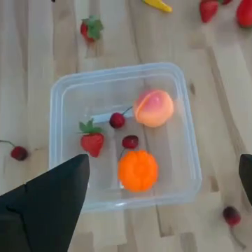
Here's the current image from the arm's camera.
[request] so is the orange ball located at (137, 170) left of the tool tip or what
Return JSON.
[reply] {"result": true}
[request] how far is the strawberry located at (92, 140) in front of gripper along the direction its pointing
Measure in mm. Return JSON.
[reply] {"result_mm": 188}
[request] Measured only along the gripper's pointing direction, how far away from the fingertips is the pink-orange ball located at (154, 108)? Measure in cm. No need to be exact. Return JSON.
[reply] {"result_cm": 19}
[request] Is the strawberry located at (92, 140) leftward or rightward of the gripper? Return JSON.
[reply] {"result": "left"}
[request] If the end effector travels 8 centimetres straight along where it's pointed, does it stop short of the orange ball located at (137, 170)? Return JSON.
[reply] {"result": true}
